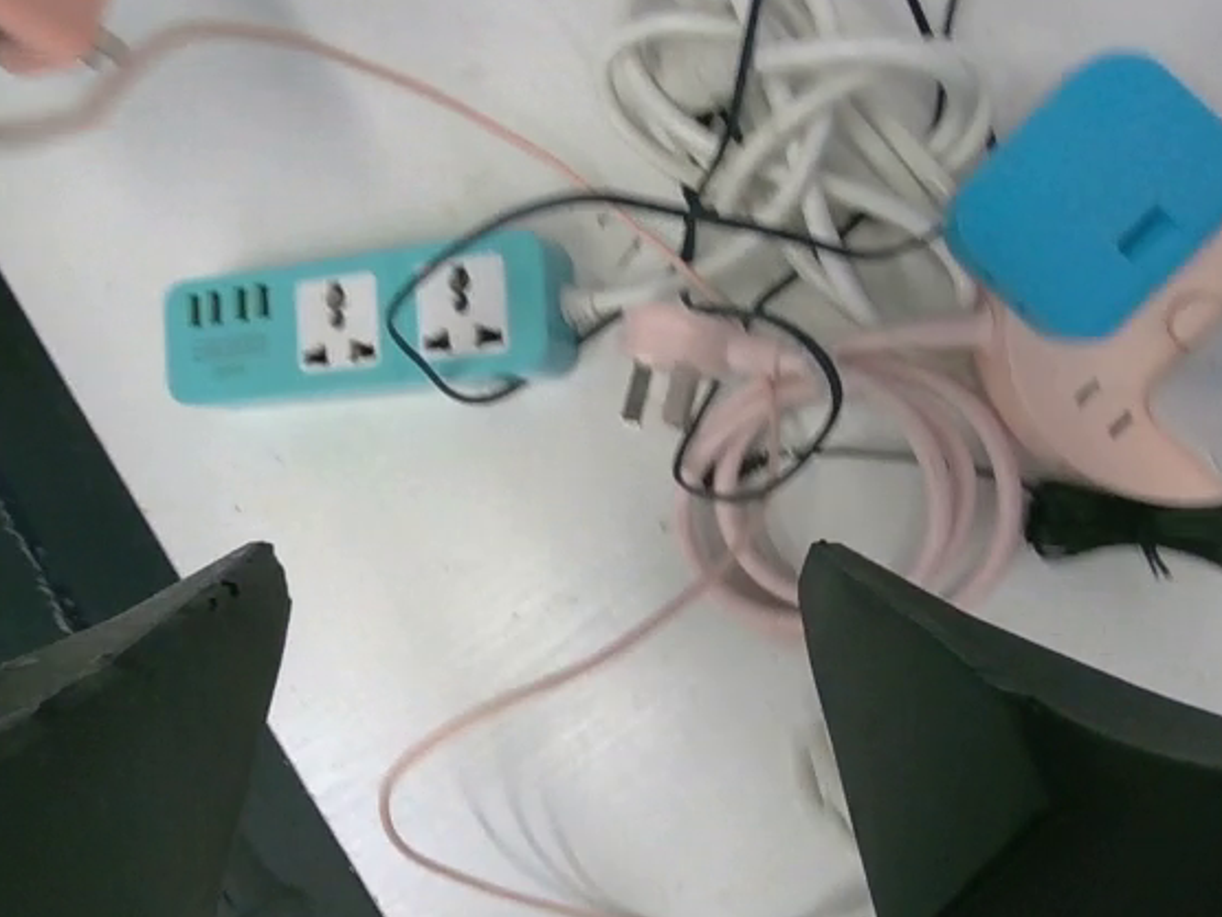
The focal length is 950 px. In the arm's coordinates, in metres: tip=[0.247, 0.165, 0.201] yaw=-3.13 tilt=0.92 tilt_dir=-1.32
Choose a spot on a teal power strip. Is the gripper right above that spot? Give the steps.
Teal power strip: pixel (275, 337)
Where the gripper would land: (713, 503)
Error right in the picture ≈ -0.157 m
Error up in the picture ≈ 0.061 m
Picture right, in the arm's axes = (cos(yaw), sin(yaw)) = (cos(-3.13), sin(-3.13)) = (-1.000, -0.012)
Picture up, in the arm's axes = (-sin(yaw), cos(yaw)) = (0.012, -1.000)
Move = error right × picture right + error up × picture up = -0.157 × (-1.000, -0.012) + 0.061 × (0.012, -1.000) = (0.158, -0.059) m
Target = tip + move = (0.247, 0.165) + (0.158, -0.059) = (0.405, 0.106) m
Distance to move = √(0.158² + (-0.059)²) = 0.169 m
Lined up (within 0.02 m)? 0.169 ≥ 0.02, so no
